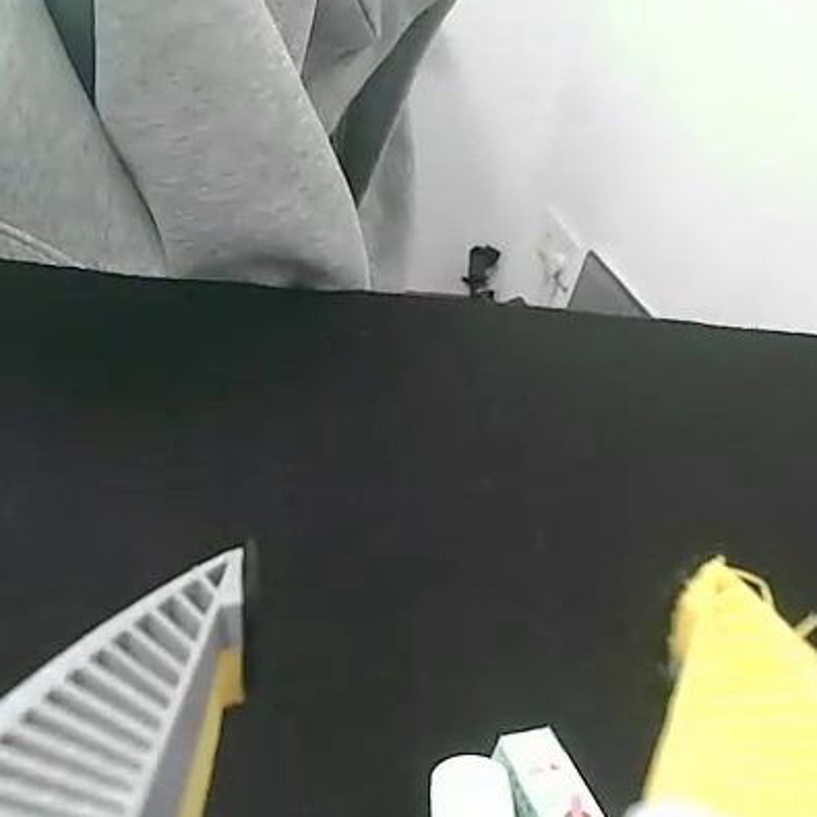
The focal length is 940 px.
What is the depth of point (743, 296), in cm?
101.8
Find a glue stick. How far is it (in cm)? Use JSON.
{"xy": [466, 809], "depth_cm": 21.7}
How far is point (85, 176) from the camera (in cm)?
40.8
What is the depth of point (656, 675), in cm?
29.1
